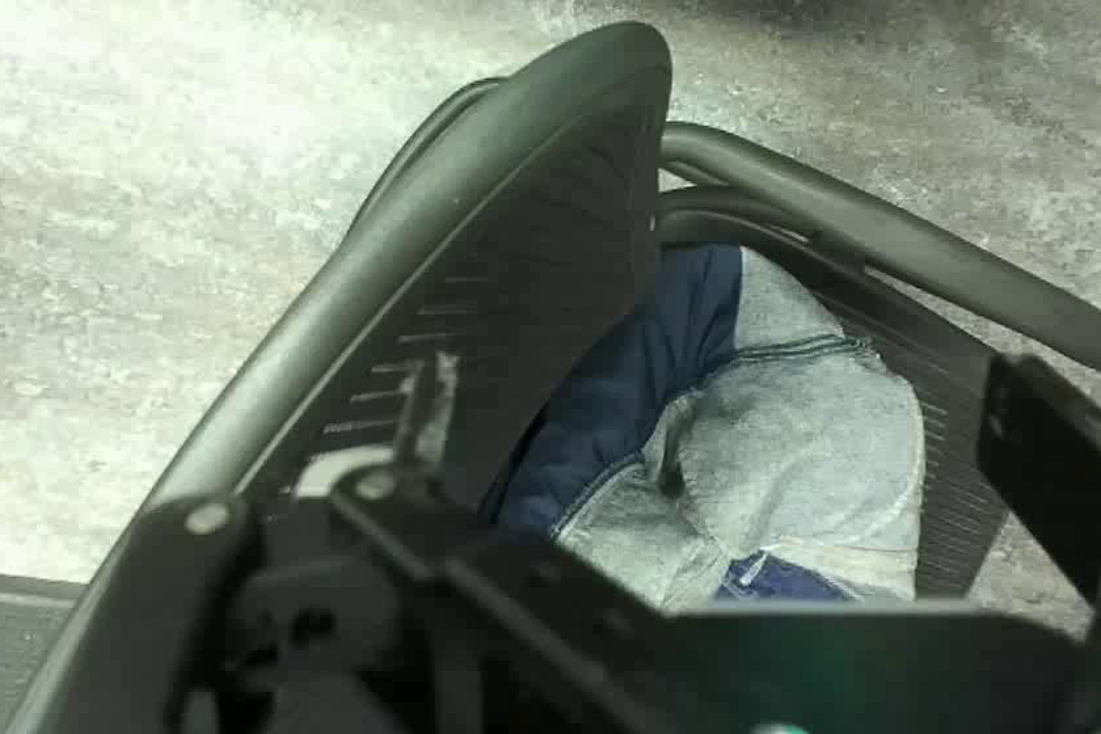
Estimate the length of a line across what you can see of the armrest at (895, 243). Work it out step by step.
True size: about 3.6 cm
Edges: (882, 271), (910, 213)
Size in pixels = sqrt((910 - 882)^2 + (271 - 213)^2) = 64 px
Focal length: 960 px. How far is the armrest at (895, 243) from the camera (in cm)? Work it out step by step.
Distance from the camera = focal length * true size / size in pixels = 960 * 3.6 / 64 = 54.0 cm
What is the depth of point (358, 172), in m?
1.231
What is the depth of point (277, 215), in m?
1.231
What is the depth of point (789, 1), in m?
1.224
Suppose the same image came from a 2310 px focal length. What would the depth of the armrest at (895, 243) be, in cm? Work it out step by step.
Distance from the camera = focal length * true size / size in pixels = 2310 * 3.6 / 64 = 129.9 cm
